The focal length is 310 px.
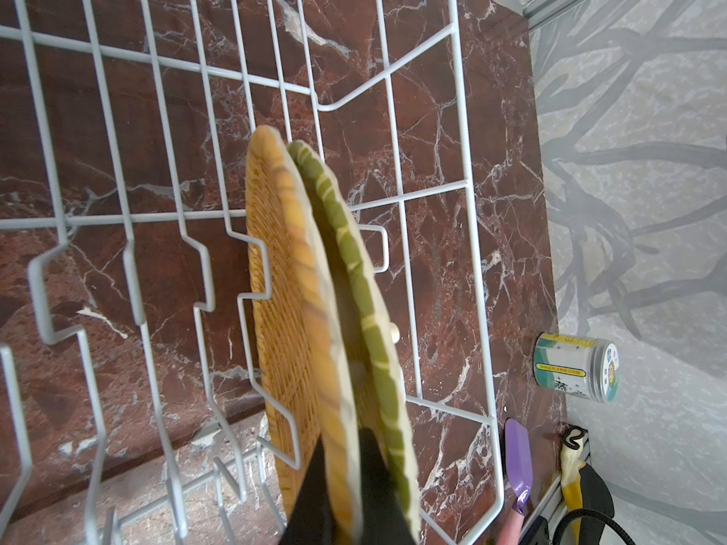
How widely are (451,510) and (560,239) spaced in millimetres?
480

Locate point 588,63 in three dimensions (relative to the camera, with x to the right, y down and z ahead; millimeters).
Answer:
(365, -320, 519)

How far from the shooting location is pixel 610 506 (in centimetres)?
58.6

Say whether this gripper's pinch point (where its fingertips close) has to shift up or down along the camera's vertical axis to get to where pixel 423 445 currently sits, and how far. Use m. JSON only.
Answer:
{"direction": "down", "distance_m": 0.124}

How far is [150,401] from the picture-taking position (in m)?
0.179

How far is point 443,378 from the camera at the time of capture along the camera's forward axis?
0.357m

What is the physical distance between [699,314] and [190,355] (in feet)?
2.224

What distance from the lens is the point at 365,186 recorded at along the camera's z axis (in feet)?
0.946

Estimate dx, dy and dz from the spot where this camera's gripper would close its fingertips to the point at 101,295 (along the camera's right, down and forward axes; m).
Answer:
(-0.143, -0.038, 0.070)

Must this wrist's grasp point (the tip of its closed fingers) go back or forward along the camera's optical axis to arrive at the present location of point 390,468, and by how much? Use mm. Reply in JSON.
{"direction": "back", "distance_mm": 21}

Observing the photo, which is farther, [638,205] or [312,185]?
[638,205]

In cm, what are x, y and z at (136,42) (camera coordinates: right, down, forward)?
(-13.7, -13.0, 17.7)

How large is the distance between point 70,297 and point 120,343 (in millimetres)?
34

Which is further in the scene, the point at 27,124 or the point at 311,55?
the point at 311,55

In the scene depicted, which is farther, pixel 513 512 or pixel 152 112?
pixel 513 512

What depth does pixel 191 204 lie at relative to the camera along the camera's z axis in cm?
19.4

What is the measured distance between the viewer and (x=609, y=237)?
54.4 centimetres

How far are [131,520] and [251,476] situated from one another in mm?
70

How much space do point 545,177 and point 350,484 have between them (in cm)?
67.2

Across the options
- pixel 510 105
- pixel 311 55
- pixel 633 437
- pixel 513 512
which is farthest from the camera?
pixel 633 437

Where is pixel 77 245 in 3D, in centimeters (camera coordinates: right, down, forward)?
(-15.6, -1.4, 15.8)

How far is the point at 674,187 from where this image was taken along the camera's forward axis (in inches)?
18.78

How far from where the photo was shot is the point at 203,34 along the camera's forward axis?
201 millimetres

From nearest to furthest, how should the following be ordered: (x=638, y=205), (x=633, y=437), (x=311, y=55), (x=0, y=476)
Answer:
1. (x=0, y=476)
2. (x=311, y=55)
3. (x=638, y=205)
4. (x=633, y=437)

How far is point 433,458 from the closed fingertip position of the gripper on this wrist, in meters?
0.297

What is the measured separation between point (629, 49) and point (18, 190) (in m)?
0.720

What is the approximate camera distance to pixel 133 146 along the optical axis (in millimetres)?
175
